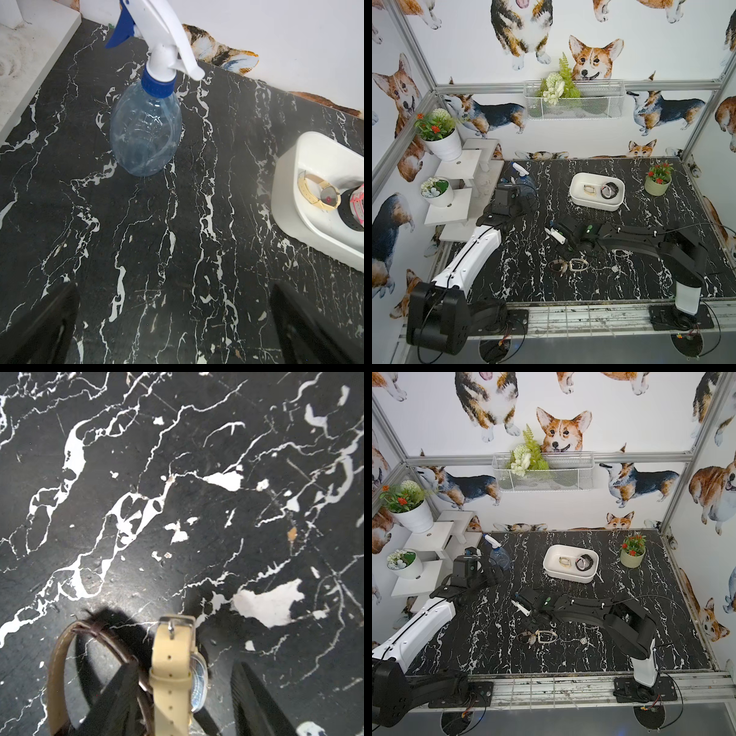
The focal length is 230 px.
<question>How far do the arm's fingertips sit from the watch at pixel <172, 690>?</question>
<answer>~0.009 m</answer>
